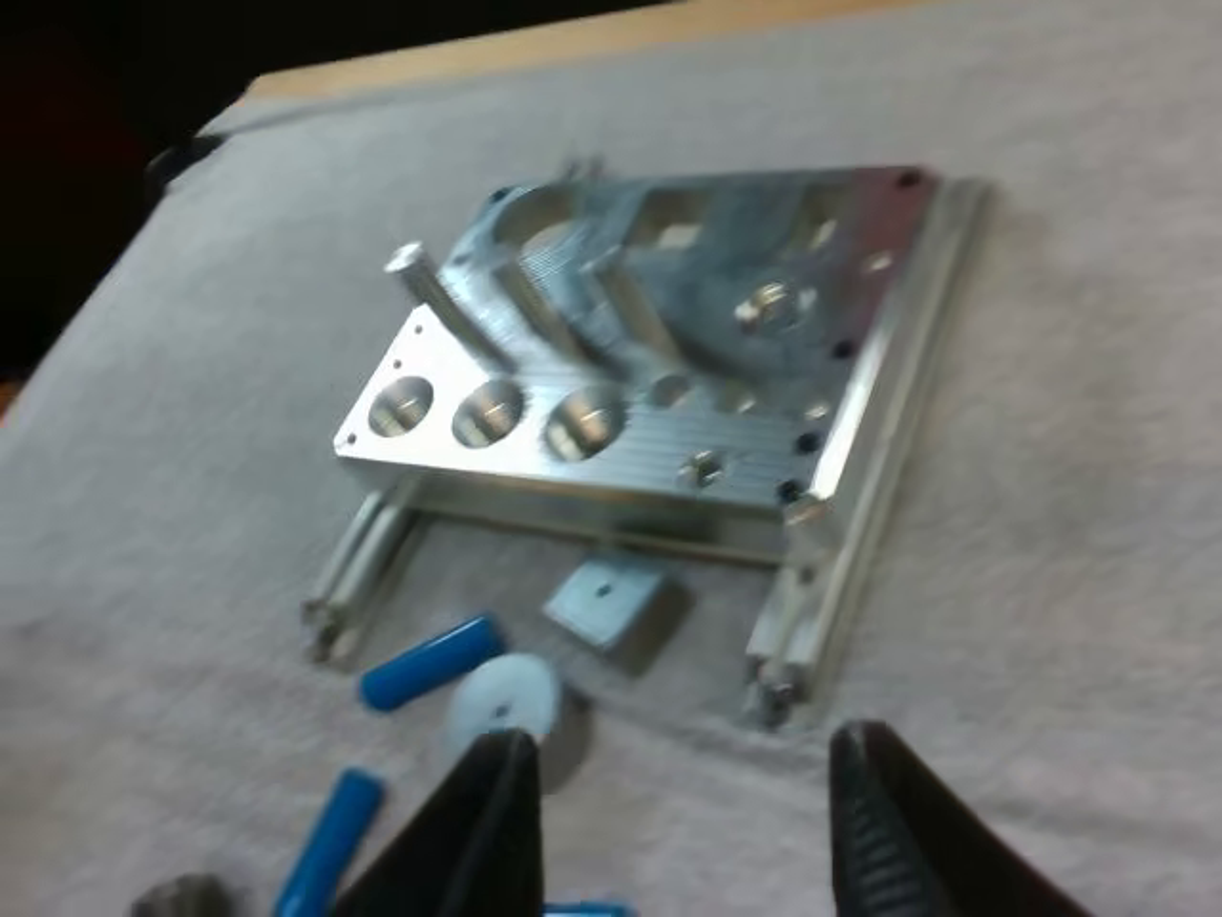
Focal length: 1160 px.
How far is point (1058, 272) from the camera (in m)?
0.507
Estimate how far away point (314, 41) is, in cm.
96.7
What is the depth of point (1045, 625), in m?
0.413
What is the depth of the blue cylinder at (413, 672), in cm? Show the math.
Real span ≈ 6.9 cm
Edge pixels: (360, 700), (501, 629)
Span in the image = √((501 − 360)² + (700 − 629)²) = 158 px
Distance = focal length × real span / span in the image = 1160 × 6.9 / 158 = 50.7 cm
